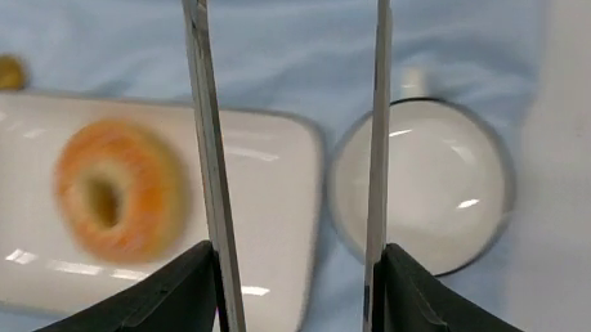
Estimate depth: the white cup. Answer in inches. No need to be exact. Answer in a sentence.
The camera is 13 inches from the white cup.

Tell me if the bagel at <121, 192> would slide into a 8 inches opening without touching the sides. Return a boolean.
true

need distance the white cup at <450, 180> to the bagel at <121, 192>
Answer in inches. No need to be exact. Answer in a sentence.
I get 8 inches.

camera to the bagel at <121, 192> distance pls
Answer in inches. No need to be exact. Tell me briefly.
Somewhere near 13 inches.

